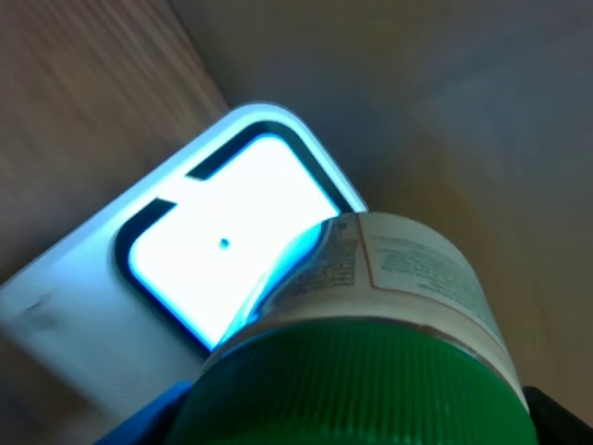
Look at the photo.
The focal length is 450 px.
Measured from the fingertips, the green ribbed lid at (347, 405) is 3.7 cm away.
